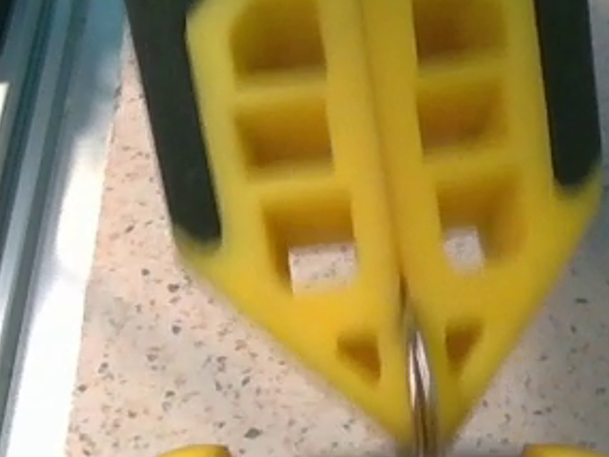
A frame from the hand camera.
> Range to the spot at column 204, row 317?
12 in
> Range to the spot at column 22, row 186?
14 in
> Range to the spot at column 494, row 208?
4 in
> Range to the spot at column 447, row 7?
4 in
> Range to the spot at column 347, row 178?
4 in
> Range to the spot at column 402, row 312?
4 in
